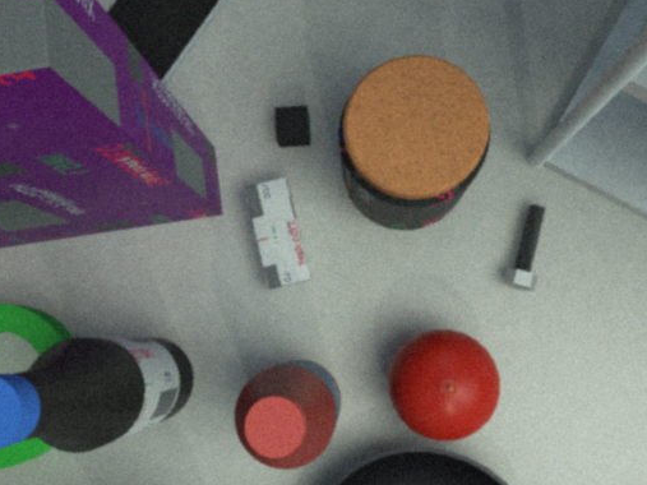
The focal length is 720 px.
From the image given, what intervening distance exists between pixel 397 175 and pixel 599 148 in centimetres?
18.1

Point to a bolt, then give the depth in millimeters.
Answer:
(526, 252), 494 millimeters

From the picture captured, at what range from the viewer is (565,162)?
502 mm

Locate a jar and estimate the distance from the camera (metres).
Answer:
[412,141], 0.402 metres

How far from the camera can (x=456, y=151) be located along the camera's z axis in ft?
1.312

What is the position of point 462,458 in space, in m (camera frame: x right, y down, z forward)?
(0.088, 0.138, 0.462)

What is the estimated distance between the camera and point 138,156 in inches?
13.69

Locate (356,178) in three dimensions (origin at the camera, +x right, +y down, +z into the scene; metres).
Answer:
(0.019, -0.037, 0.420)

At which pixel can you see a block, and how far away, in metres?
[292, 126], 0.506 metres

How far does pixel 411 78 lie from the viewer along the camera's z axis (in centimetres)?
40.7

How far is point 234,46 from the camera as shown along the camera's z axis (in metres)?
0.540

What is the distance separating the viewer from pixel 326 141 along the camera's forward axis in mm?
527

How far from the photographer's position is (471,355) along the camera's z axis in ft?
1.458

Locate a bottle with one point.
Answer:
(75, 395)

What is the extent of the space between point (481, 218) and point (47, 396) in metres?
0.320

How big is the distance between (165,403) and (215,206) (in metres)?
0.138

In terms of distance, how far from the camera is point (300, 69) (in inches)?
21.06
